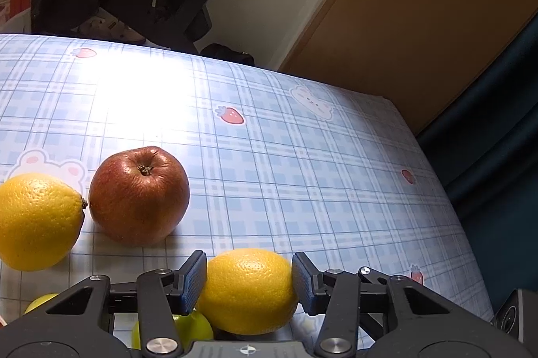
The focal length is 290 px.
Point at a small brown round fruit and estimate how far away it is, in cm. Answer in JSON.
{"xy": [139, 189], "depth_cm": 15.2}
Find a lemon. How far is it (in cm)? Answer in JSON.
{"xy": [34, 213], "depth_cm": 12.1}
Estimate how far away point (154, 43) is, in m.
0.878
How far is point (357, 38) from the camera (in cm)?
43.9
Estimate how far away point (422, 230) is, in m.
0.330
